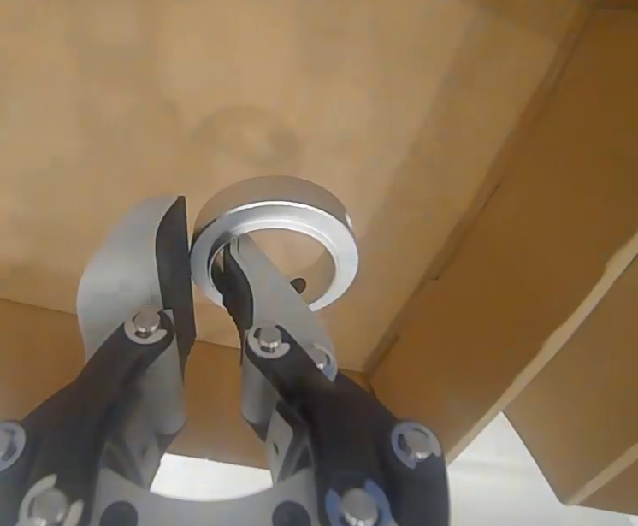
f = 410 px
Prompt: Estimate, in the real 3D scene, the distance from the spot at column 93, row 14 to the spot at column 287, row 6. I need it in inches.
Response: approximately 2.8 in

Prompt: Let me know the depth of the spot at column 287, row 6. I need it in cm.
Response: approximately 14.6 cm

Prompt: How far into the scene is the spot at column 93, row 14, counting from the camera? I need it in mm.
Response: approximately 128 mm

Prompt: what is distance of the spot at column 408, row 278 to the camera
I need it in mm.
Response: approximately 224 mm

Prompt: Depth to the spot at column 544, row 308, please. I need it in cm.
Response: approximately 17.0 cm

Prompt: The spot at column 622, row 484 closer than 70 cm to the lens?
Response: yes

